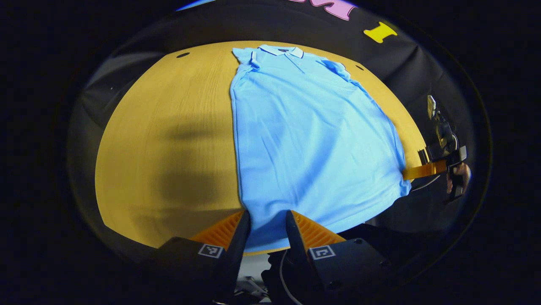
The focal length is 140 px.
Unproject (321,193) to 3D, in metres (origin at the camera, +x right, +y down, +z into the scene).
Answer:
(0.059, 0.053, 0.156)

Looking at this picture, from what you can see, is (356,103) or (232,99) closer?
(232,99)

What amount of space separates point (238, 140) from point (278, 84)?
15.3 cm

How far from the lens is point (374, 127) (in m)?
0.238

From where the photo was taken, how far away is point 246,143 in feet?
0.545

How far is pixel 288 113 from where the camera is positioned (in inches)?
7.82

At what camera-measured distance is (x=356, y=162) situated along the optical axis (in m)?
0.186

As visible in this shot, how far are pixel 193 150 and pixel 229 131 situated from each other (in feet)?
0.181

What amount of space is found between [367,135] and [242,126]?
23.0 cm

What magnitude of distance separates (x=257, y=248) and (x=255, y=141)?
0.484ft

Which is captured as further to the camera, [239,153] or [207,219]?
[239,153]

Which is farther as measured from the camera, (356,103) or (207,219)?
(356,103)

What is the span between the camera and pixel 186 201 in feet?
0.410

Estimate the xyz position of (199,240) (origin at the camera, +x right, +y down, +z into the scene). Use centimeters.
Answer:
(-5.5, 7.2, 7.1)

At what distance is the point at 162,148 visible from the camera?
0.469 ft

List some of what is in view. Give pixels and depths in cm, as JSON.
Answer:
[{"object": "wooden table", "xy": [169, 126], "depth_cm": 15.8}, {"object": "light blue polo shirt", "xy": [304, 126], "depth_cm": 19.3}]

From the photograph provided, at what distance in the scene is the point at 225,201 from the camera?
0.444ft

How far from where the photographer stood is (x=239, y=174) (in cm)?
14.9
